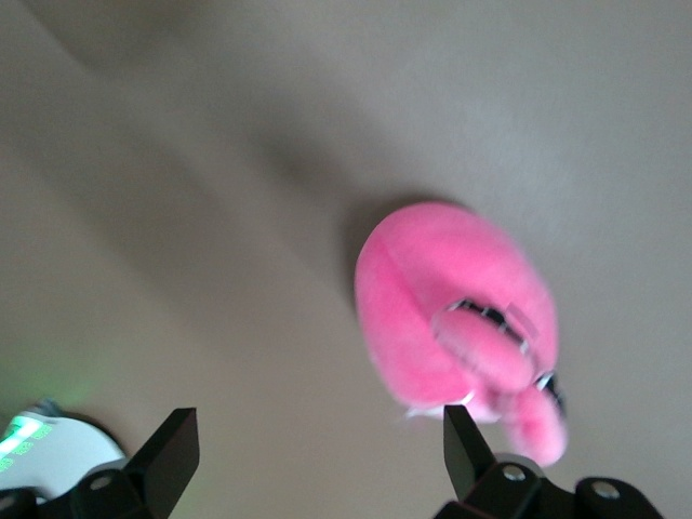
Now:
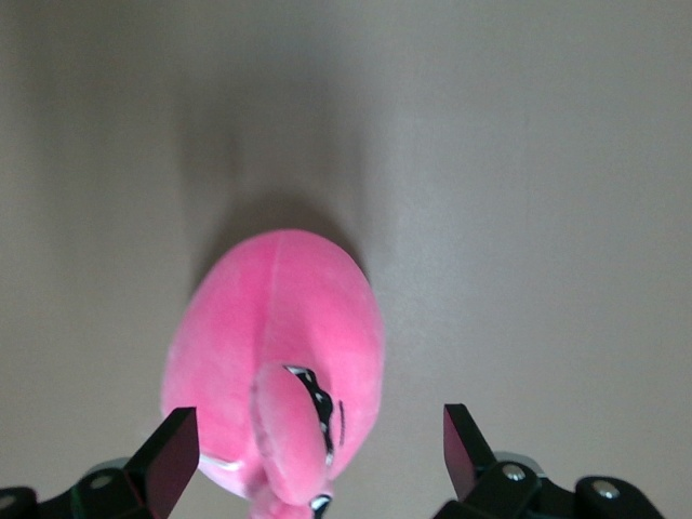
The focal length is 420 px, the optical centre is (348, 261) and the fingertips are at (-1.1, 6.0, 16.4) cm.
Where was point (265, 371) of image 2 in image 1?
[435, 319]
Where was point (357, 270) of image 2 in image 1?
[451, 208]
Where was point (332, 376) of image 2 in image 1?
[490, 292]
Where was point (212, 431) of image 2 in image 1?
[437, 387]
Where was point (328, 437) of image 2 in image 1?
[511, 332]
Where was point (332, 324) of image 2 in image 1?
[460, 259]
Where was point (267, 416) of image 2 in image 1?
[456, 344]
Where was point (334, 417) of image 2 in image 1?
[509, 317]
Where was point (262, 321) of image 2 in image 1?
[410, 293]
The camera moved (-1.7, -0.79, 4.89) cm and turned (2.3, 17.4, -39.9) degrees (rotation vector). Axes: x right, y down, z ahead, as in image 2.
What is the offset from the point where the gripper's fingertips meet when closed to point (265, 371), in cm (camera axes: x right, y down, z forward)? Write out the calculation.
In image 1: (435, 319)
Lens distortion: small
Without the rotation = (435, 319) rotated by (-2.3, -17.4, 39.9) degrees = (253, 335)
Shift in y = 335 - 371 = -36 px
Pixels from centre = 335 - 261 = 74 px
Depth = (focal length · move down - pixels from centre · move ahead) / shift = (420 · (-0.79) - 74 · 4.89) / (-36) = (-331.8 - 361.86) / (-36) = -693.66 / (-36) = 19.3 cm
Right of the camera = (x - centre x) · depth / focal length = (265 - 348) · 19.3 / 420 = -3.8 cm
Down from the camera = (y - centre y) · depth / focal length = (371 - 261) · 19.3 / 420 = 5.1 cm
Offset = (right, down, depth) - fingertips = (-3.8, 5.1, 19.3) - (-1.1, 6.0, 16.4) = (-2.7, -0.9, 2.9) cm
Between the fingers? no
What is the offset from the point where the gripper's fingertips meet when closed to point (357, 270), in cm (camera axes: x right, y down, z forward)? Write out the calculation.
In image 1: (451, 208)
Lens distortion: small
Without the rotation = (451, 208) rotated by (-2.3, -17.4, 39.9) degrees = (335, 259)
Shift in x = 335 - 357 = -22 px
Pixels from centre = 335 - 348 = -13 px
Depth = (focal length · move right - pixels from centre · move ahead) / shift = (420 · (-1.7) - (-13) · 4.89) / (-22) = (-714 - (-63.57)) / (-22) = -650.43 / (-22) = 29.6 cm
Right of the camera = (x - centre x) · depth / focal length = (357 - 348) · 29.6 / 420 = 0.6 cm
Down from the camera = (y - centre y) · depth / focal length = (270 - 261) · 29.6 / 420 = 0.6 cm
Offset = (right, down, depth) - fingertips = (0.6, 0.6, 29.6) - (-1.1, 6.0, 16.4) = (1.7, -5.4, 13.2) cm
Between the fingers? no
